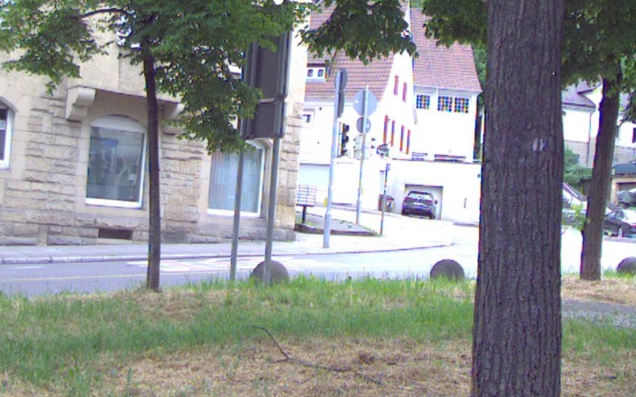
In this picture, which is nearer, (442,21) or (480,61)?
(480,61)

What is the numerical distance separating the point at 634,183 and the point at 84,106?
4716 centimetres

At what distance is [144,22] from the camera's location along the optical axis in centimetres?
770

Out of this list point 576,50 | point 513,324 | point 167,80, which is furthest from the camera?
point 576,50

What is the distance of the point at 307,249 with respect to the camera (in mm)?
18517

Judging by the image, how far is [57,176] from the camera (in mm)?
17778

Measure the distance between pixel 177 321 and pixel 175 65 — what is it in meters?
2.30

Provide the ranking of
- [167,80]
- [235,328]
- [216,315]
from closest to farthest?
[235,328] < [216,315] < [167,80]

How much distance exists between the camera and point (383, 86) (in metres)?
48.8

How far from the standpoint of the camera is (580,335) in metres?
6.74

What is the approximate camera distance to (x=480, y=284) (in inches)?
164

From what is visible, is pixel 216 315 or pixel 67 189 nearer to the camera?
pixel 216 315

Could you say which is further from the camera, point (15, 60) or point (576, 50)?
point (576, 50)

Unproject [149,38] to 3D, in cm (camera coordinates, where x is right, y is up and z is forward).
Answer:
(-170, 154, 782)

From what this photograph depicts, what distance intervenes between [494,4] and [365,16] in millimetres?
1849

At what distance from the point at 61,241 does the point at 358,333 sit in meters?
12.8

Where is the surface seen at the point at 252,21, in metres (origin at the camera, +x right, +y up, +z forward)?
(-0.77, 1.94, 9.05)

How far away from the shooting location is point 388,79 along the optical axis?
164ft

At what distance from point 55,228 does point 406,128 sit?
39.9 m

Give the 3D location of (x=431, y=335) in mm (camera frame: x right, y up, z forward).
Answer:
(867, -1035, 6460)

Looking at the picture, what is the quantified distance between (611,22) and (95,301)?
8.43 m

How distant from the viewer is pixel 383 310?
687cm

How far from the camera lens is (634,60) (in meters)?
12.1
